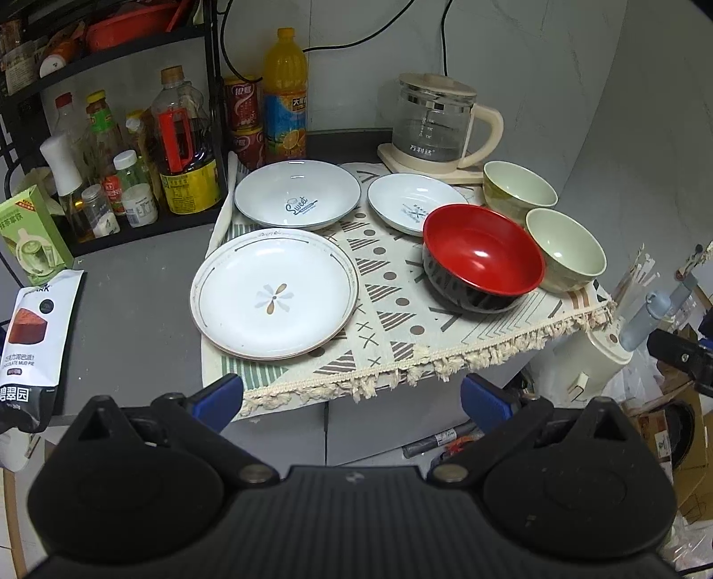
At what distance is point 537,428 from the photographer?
7.5cm

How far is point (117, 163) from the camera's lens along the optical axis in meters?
0.382

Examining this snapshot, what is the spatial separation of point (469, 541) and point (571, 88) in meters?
1.148

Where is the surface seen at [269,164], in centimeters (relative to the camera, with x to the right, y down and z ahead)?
(-16.5, -26.3, 60.3)

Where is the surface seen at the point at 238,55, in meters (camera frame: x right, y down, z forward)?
(-0.213, -0.450, 0.465)

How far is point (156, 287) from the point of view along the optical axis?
1.347 ft

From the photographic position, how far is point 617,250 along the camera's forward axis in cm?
87.6

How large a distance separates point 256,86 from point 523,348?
24.61 inches

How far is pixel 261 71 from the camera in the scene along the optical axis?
506 millimetres

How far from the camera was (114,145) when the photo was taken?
38.9 centimetres

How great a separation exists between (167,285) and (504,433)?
45.6 centimetres

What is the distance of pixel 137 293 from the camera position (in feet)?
1.314

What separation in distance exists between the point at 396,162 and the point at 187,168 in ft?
1.288

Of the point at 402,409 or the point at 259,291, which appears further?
the point at 402,409

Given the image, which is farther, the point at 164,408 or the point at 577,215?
the point at 577,215

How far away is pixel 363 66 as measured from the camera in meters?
0.562

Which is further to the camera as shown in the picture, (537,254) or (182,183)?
(182,183)

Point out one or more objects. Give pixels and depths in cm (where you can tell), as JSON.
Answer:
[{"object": "large flower plate", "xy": [274, 293], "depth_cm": 40.7}, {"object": "red bowl", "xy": [483, 263], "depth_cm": 45.5}, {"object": "glass kettle", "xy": [434, 124]}, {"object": "snack bag", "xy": [31, 329]}, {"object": "patterned cloth", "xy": [392, 311], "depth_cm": 40.8}, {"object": "small white plate", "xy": [411, 203], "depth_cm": 56.0}]
